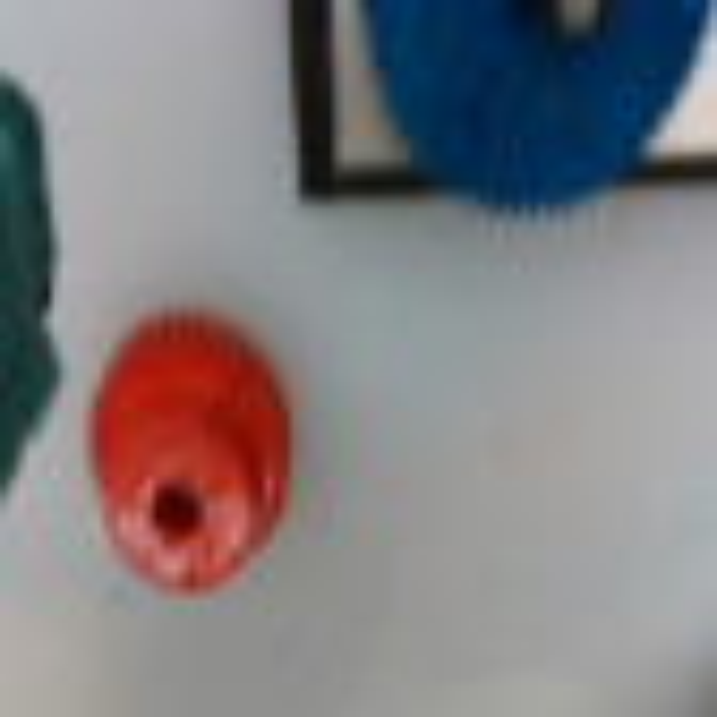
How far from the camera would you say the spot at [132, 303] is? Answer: 13.1 inches
